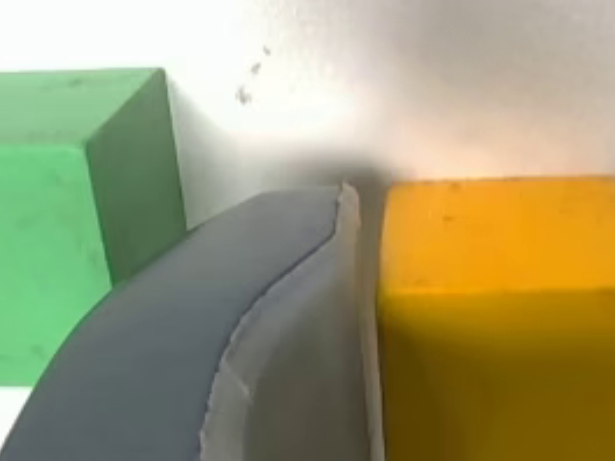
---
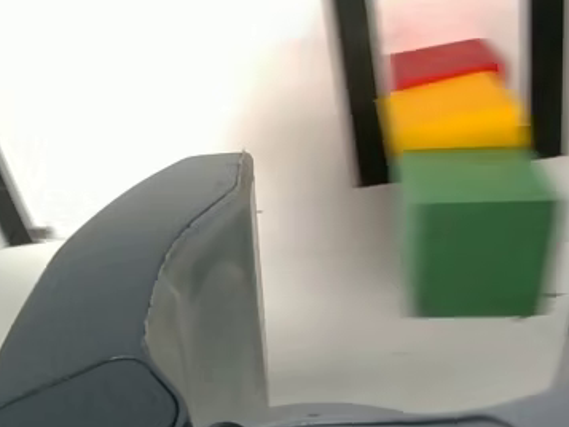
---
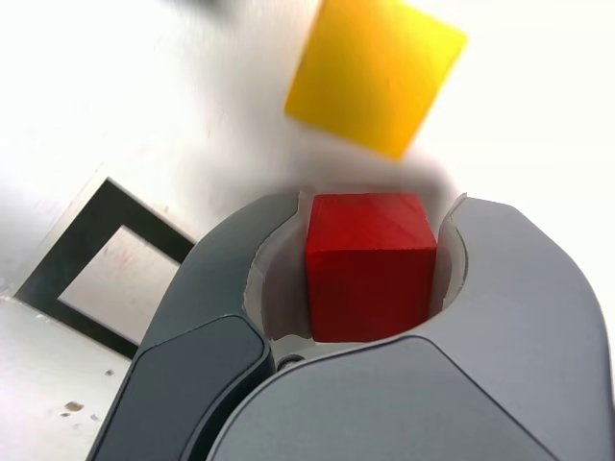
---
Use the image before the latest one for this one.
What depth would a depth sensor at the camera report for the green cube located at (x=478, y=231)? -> Around 7.1 inches
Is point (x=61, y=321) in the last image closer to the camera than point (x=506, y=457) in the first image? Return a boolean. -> False
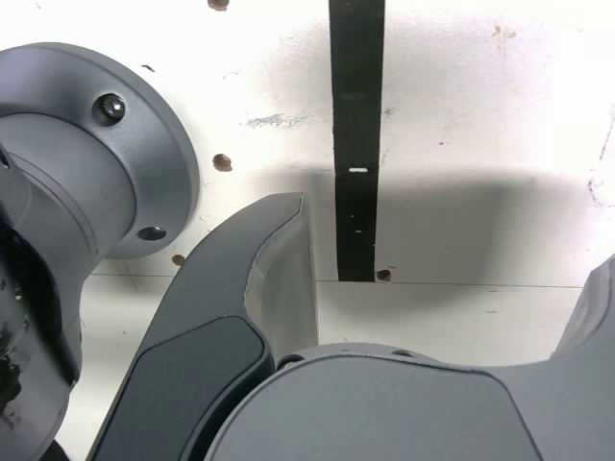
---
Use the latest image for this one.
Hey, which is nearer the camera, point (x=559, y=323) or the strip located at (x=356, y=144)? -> The strip located at (x=356, y=144)
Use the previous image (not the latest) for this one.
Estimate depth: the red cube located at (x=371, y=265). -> Around 4.6 inches
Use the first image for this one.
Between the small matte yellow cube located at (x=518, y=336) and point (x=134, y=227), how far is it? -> Around 2.4 inches
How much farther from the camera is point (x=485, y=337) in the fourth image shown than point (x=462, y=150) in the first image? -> 2.7 inches
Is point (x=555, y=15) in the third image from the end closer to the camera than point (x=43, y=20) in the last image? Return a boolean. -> False
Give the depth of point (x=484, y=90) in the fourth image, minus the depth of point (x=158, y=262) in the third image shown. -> -1.9 inches
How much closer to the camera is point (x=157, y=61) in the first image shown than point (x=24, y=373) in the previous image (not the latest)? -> 3.5 inches
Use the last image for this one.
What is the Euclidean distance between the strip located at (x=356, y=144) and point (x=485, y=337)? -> Around 5.8 inches
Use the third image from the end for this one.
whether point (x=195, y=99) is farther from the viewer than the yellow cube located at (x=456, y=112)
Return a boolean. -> True
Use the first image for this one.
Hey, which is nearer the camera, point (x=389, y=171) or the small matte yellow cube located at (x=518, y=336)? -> The small matte yellow cube located at (x=518, y=336)
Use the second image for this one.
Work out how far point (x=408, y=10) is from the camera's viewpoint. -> Around 10.4 inches
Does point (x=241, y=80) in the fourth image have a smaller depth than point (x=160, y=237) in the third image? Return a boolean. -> True
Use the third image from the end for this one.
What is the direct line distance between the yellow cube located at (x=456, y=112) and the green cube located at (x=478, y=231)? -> Around 2.0 inches
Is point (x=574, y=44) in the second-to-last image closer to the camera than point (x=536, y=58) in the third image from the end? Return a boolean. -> True
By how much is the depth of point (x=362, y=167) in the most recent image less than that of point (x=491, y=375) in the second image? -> 7.4 inches
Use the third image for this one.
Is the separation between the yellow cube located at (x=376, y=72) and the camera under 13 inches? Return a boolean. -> True
